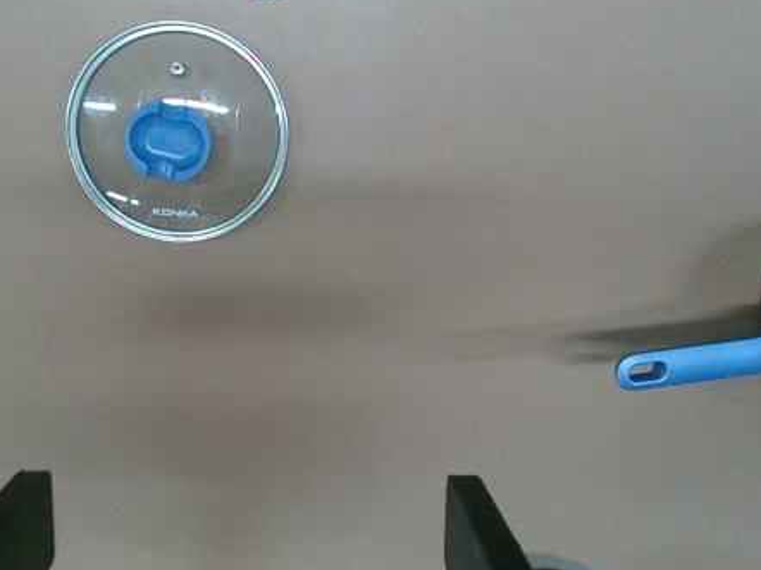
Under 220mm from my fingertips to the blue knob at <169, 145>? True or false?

false

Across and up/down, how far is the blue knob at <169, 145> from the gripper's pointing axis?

left: 79mm, up: 98mm

